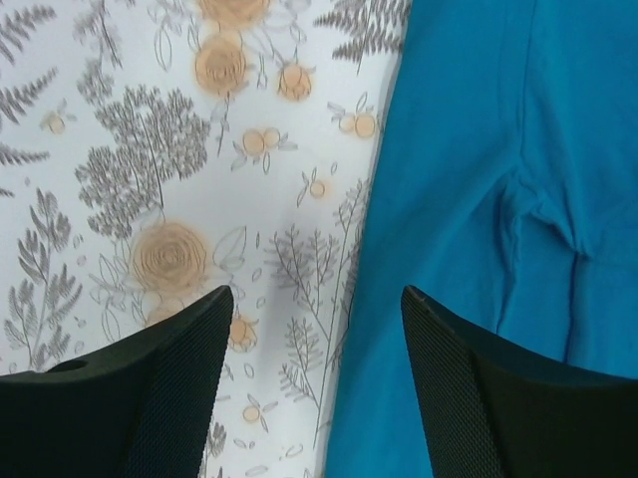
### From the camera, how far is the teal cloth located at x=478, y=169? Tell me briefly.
Around 21.4 centimetres.

